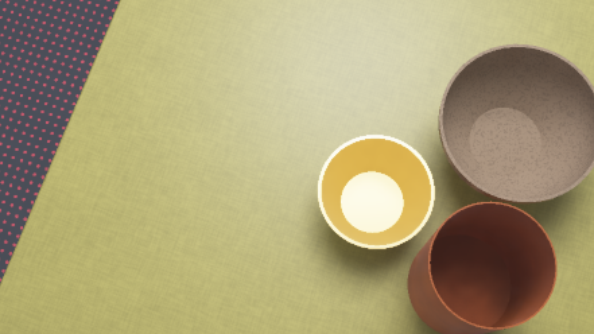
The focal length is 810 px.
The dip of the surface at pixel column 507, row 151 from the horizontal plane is 0°.
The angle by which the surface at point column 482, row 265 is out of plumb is 90°.
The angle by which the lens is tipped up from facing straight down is 15°.
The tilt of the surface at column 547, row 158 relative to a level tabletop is 42°.
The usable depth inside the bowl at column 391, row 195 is 0.042 meters.
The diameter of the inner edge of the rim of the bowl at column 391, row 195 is 0.090 meters.
